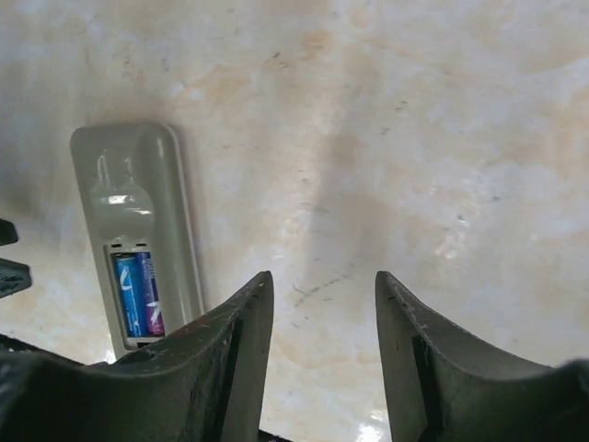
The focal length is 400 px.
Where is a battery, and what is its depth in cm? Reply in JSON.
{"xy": [127, 266], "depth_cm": 19.1}
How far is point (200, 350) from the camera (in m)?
0.077
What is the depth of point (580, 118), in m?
0.176
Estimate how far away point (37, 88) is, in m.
0.196
